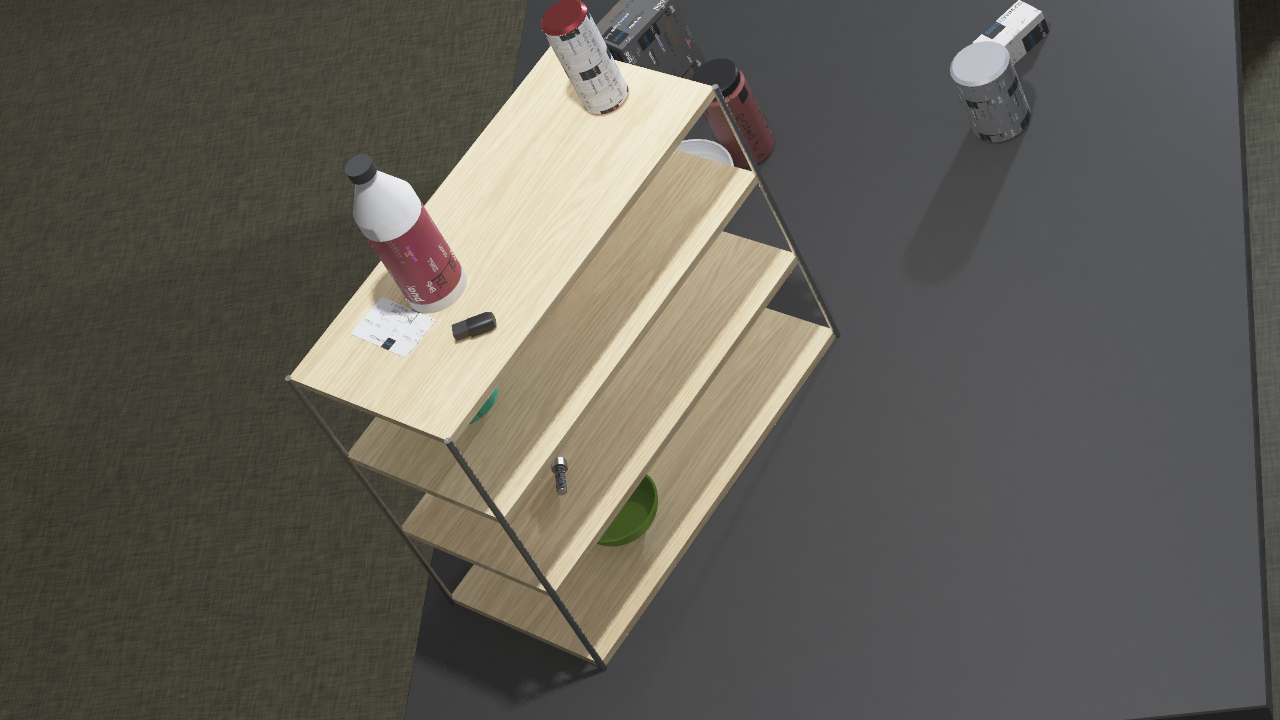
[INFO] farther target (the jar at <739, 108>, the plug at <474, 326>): the jar
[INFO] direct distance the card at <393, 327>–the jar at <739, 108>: 71 centimetres
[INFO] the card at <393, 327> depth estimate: 299 centimetres
